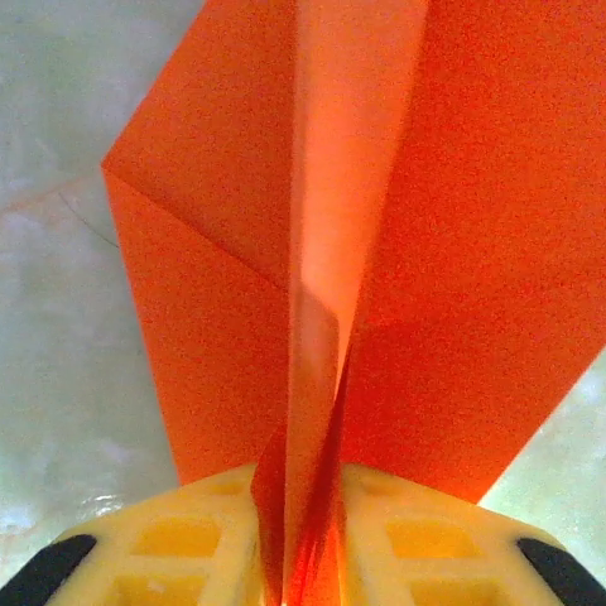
gripper cam: up or down to line up with the paper plane at [399, 253]?
Up
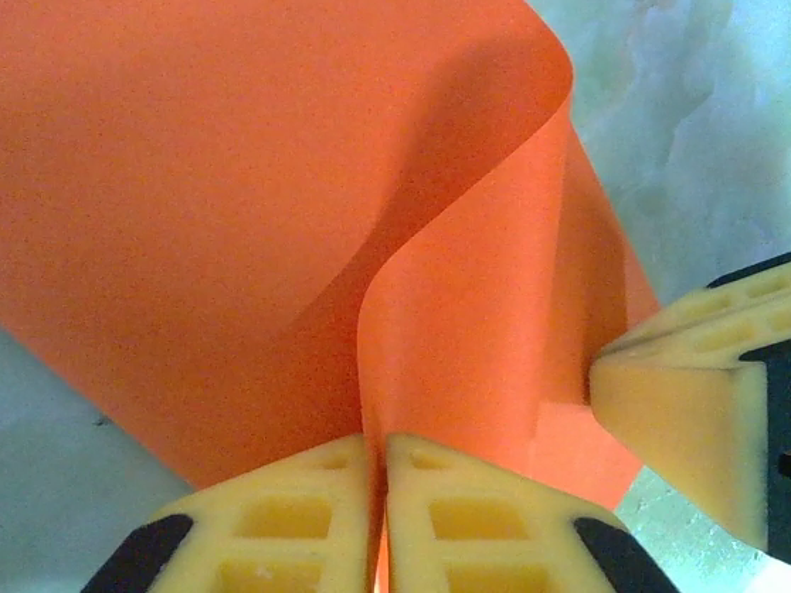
gripper cam: up or down to line up with the paper at [204, 168]?
Up
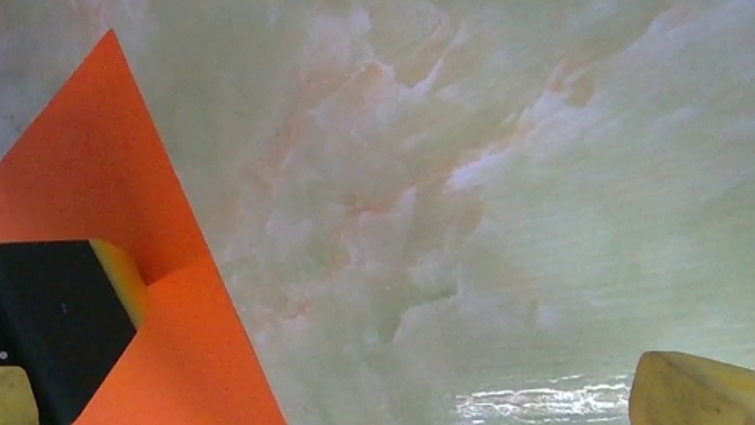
gripper cam: up or down to line up with the paper at [170, 401]?
Down
